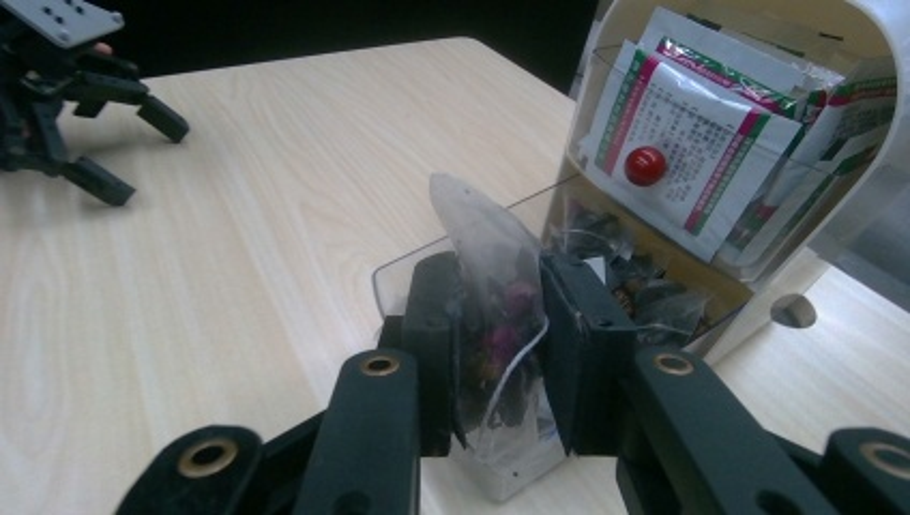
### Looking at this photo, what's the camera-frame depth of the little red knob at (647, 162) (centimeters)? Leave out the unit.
20.0

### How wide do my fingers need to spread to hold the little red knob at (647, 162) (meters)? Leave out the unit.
0.017

